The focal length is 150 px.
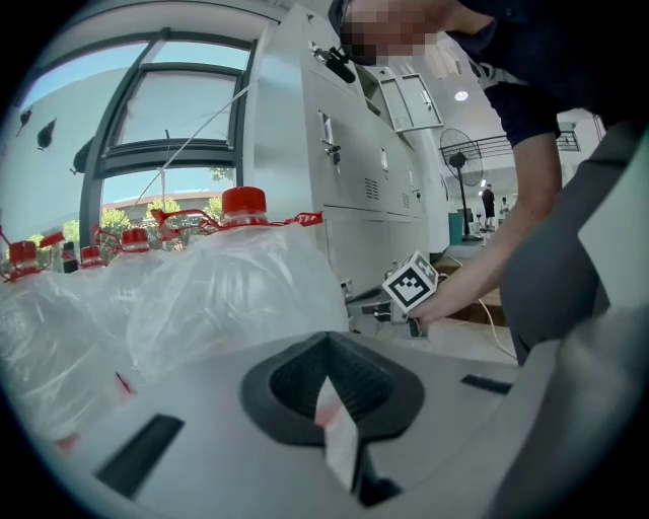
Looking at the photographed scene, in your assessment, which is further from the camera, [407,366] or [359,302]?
[359,302]

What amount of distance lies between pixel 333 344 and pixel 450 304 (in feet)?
0.947

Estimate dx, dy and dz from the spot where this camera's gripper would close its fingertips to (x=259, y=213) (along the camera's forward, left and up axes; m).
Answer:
(0.073, 0.093, 0.112)

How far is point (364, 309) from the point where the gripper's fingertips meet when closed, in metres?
0.212

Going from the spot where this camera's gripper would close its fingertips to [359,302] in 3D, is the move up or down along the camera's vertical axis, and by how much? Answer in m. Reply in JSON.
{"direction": "down", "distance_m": 0.040}

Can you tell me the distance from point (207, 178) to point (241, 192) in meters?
0.723

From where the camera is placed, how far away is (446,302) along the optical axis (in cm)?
25.0

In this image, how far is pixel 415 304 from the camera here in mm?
235

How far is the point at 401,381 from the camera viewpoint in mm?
54

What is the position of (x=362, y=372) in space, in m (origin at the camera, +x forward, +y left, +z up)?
(0.072, -0.020, -0.063)

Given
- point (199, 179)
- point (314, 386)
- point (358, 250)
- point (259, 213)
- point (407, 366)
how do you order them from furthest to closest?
point (199, 179) → point (358, 250) → point (259, 213) → point (314, 386) → point (407, 366)

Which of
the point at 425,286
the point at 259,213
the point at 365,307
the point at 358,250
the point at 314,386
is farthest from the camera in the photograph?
the point at 358,250

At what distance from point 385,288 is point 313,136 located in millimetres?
406

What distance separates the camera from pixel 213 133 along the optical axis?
591 millimetres

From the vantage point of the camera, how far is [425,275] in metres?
0.220

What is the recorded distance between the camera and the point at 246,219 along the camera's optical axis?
0.575 feet

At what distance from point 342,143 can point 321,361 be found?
0.539m

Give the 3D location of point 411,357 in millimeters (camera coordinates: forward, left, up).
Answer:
(70, -48, -55)

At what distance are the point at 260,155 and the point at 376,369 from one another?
479 millimetres

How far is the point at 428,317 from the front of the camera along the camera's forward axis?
0.853ft

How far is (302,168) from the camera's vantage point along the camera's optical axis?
0.303 m

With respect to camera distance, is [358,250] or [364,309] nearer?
[364,309]

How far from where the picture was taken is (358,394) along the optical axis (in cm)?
7.2

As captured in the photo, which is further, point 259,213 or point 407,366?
point 259,213

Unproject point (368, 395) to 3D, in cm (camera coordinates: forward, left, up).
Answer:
(6.5, -2.3, -7.5)

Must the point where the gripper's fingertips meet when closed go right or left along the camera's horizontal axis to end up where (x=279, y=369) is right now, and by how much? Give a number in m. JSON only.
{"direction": "left", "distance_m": 0.030}

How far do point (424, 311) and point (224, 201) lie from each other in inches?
14.80
